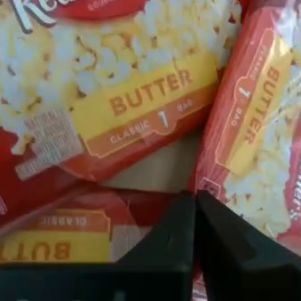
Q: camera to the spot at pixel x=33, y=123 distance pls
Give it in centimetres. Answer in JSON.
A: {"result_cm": 9.4}
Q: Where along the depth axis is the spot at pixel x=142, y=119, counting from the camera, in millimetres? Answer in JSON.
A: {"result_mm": 109}
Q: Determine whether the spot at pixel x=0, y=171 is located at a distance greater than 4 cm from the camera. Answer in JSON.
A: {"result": true}
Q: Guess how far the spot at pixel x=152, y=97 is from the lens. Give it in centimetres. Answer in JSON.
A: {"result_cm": 11.0}
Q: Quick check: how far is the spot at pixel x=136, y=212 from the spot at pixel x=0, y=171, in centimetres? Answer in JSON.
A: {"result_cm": 5.0}
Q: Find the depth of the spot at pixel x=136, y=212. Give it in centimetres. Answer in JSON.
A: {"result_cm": 11.4}
